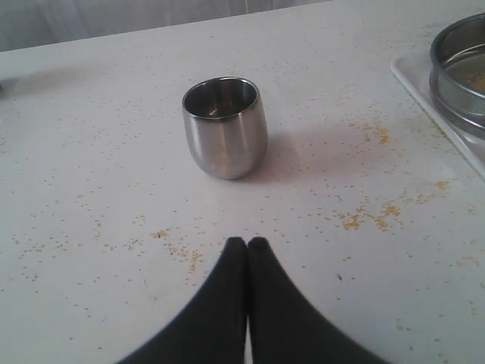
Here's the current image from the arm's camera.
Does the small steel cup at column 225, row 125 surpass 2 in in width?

Yes.

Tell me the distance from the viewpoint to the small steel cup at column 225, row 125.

30.3 cm.

